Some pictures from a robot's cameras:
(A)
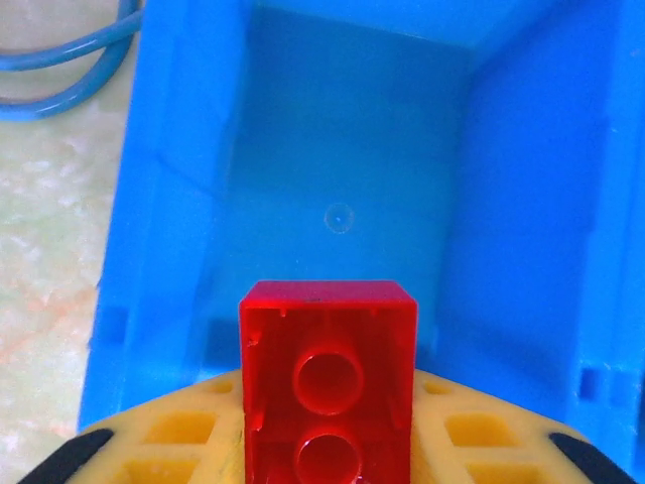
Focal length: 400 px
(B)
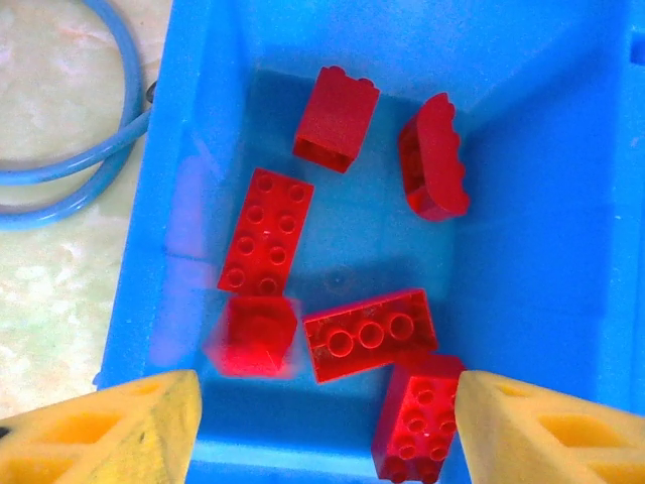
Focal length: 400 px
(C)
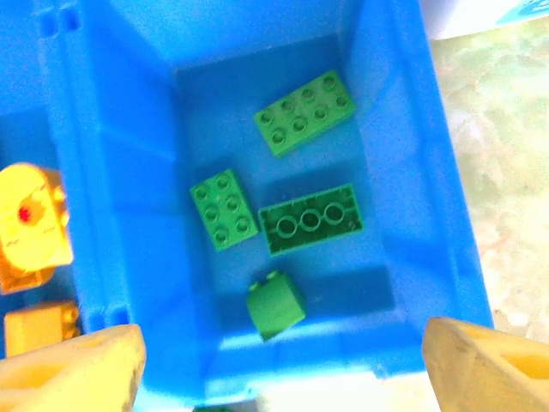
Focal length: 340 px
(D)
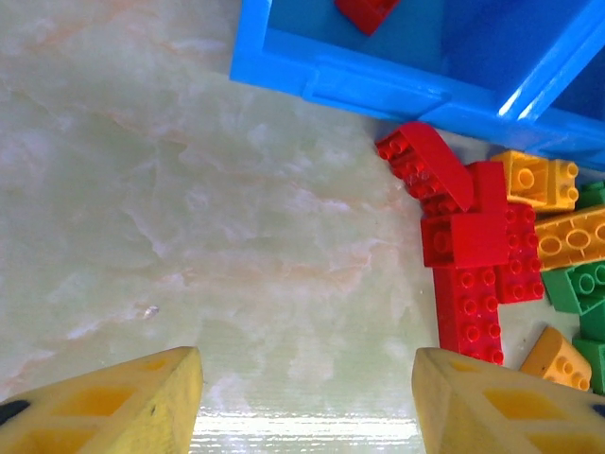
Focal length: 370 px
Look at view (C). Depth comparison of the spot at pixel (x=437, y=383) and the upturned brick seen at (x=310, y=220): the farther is the upturned brick seen at (x=310, y=220).
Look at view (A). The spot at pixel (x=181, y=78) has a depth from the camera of 12.5 cm.
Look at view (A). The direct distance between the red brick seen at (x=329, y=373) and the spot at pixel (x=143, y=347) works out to 7.9 cm.
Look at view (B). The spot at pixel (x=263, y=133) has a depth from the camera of 21.9 cm.
